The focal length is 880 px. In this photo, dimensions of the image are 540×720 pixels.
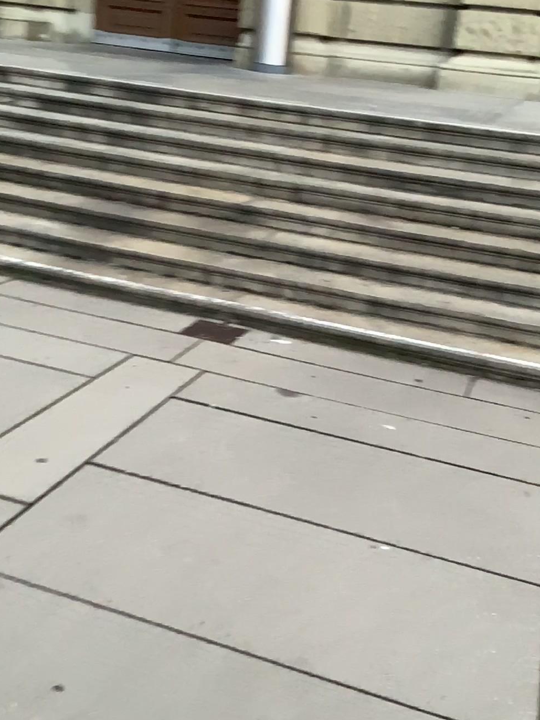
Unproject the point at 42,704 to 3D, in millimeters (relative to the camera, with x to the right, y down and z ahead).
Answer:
(-545, 825, 2138)

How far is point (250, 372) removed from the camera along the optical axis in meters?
4.42

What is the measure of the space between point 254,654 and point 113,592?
0.47 meters

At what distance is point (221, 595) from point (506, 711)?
85 centimetres

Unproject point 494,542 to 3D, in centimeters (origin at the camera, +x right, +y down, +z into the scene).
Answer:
(78, 63, 309)

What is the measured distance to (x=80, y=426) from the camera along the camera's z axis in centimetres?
361

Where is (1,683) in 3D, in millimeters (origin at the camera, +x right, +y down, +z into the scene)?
(-659, 793, 2184)

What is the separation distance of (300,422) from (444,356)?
129 cm

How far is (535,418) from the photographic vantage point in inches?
168

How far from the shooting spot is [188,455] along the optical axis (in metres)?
3.49

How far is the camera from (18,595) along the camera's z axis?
2.52 meters

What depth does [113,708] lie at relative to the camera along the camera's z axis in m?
2.15

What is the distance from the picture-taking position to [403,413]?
413 centimetres

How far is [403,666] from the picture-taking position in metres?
2.42

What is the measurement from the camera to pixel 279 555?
114 inches

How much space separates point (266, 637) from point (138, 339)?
2.47 m
